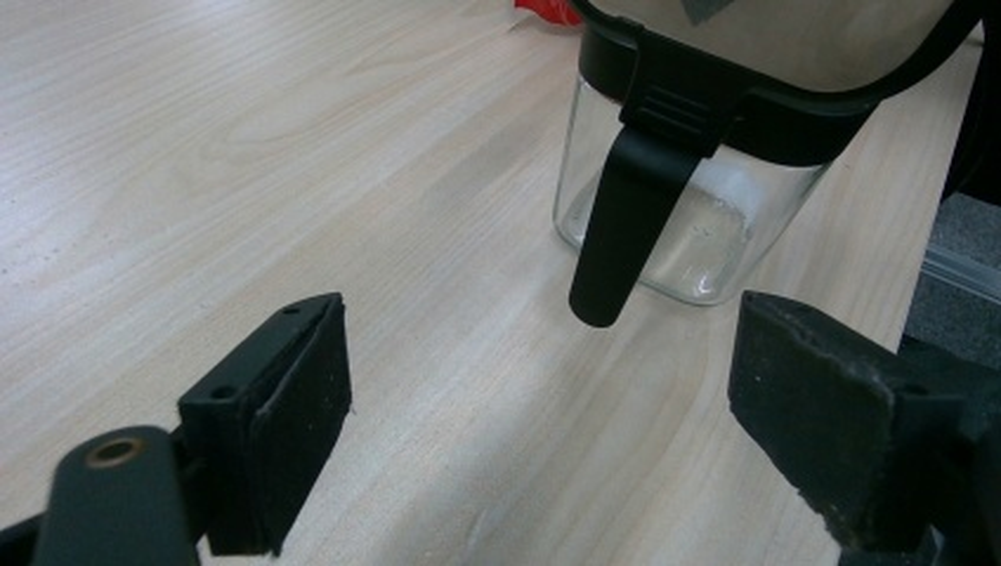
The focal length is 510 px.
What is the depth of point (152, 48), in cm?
25.6
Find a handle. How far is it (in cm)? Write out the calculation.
Location: (648, 170)
Opposite edges: (593, 213), (653, 244)
Span in pixels = sqrt((653 - 593)^2 + (244 - 213)^2) = 68 px
Physical span: about 1.7 cm
Depth = focal length * physical span / span in pixels = 510 * 1.7 / 68 = 12.8 cm
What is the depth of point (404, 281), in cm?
17.9
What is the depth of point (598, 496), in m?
0.141
